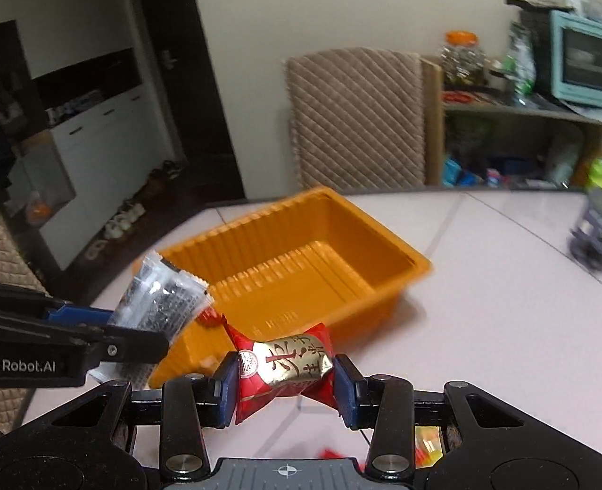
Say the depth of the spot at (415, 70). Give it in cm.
About 95.5 centimeters.

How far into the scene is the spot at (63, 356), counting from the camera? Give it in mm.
About 109 millimeters.

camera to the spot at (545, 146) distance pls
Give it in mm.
About 1136 millimeters.

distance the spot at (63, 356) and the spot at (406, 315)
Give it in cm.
About 32.6 centimeters.

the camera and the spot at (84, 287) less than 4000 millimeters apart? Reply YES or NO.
YES.

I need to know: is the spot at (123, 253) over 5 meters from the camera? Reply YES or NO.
NO.

